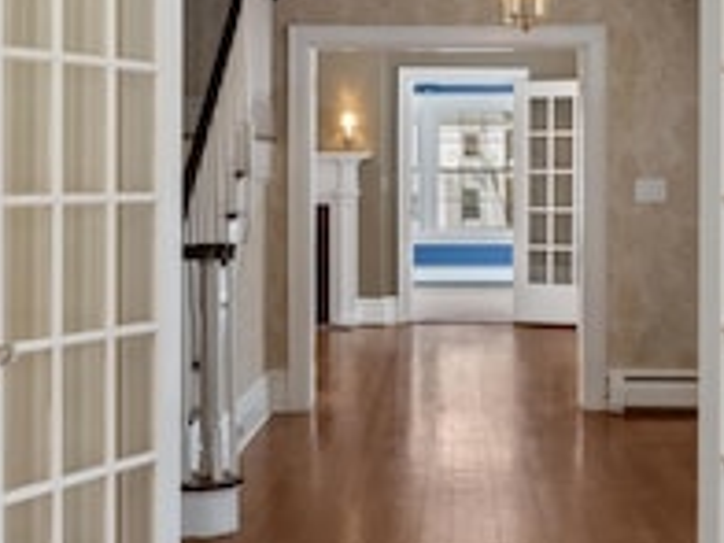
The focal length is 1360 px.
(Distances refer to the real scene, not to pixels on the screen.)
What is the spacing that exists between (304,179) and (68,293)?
4406mm

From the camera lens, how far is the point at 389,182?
41.5 ft

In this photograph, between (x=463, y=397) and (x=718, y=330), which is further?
(x=463, y=397)

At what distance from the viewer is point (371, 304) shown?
12.6 meters

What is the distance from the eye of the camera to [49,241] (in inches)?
142

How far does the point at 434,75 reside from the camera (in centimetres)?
1353

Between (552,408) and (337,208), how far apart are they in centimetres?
444

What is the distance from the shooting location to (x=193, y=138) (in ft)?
18.8

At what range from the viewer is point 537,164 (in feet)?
39.8

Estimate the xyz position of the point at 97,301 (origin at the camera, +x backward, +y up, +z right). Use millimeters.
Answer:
(-3775, -78, -714)

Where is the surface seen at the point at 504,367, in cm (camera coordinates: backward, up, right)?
(-985, -69, 104)

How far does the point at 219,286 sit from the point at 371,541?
1.18 meters

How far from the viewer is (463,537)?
17.0ft

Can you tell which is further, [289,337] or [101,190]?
[289,337]

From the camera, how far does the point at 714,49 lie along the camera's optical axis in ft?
12.5

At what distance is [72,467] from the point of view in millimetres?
3726

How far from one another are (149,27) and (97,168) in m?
0.44

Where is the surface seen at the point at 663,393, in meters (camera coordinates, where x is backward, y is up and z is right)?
(-7.95, -0.72, 1.78)

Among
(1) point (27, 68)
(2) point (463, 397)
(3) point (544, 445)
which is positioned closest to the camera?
(1) point (27, 68)

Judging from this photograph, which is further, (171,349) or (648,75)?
(648,75)

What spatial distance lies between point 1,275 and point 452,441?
159 inches

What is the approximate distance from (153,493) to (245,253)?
314cm

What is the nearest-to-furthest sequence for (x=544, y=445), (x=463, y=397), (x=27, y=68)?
(x=27, y=68) < (x=544, y=445) < (x=463, y=397)
